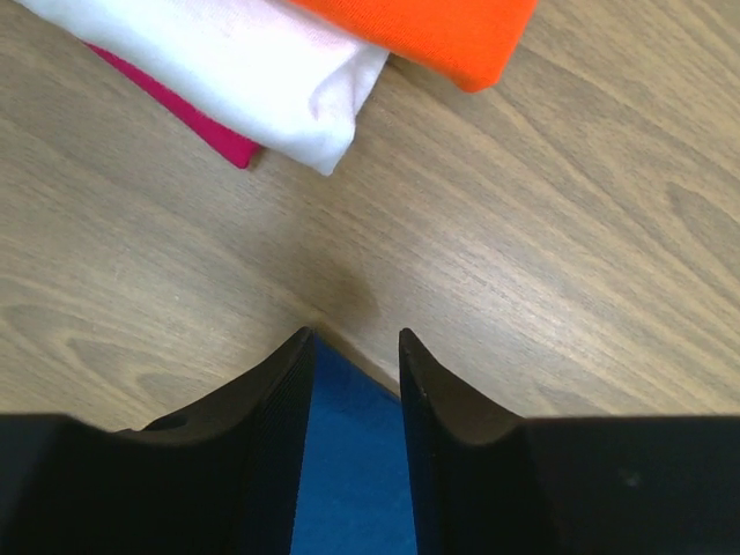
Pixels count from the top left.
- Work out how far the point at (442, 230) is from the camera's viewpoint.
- approx. 169 millimeters
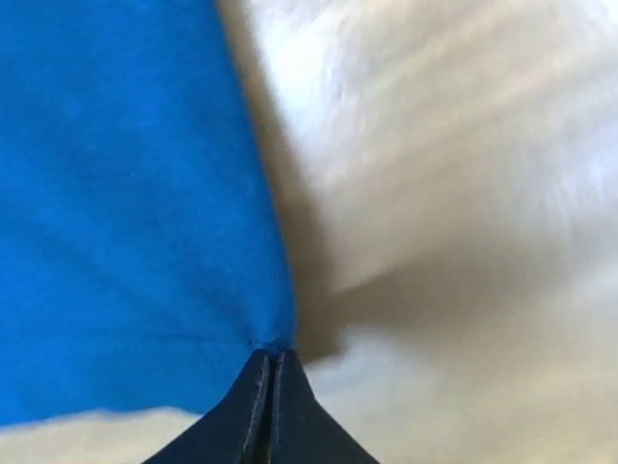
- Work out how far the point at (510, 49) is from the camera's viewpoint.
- approx. 134 millimeters
